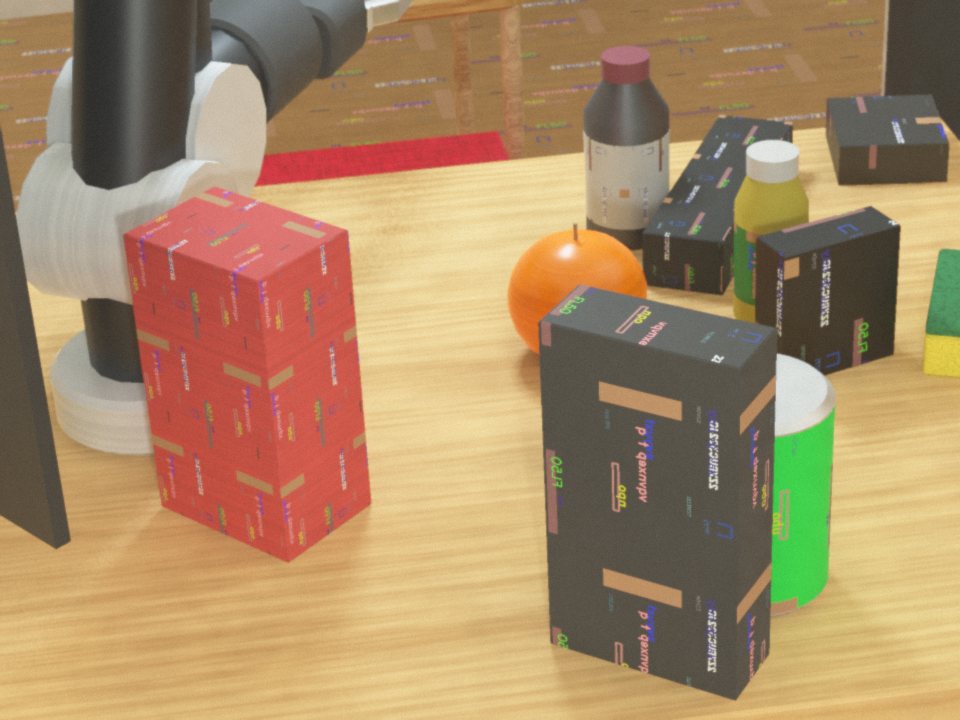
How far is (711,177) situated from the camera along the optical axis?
1399 millimetres

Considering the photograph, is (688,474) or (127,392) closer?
(688,474)

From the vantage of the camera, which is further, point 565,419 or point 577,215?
point 577,215

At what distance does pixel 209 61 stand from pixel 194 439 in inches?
8.60

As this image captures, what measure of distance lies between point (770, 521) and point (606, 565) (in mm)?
77

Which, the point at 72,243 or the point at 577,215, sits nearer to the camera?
the point at 72,243

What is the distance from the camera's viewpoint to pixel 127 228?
3.788ft

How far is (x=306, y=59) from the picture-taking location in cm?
130.1

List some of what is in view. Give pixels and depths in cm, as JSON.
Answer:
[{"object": "bottle", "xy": [625, 148], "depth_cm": 136.2}]

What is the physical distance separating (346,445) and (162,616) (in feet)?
0.420

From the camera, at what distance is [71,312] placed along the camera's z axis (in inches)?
53.58

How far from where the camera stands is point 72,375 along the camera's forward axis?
4.014 ft

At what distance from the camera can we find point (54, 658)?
1.059m

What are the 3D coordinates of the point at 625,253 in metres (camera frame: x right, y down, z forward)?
(0.083, -0.061, 1.254)

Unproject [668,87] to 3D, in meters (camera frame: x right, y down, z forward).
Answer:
(0.328, -0.474, 3.836)

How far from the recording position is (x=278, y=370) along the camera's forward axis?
1.067m

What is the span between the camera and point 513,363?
50.46 inches

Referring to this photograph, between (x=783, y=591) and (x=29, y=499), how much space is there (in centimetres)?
35.8
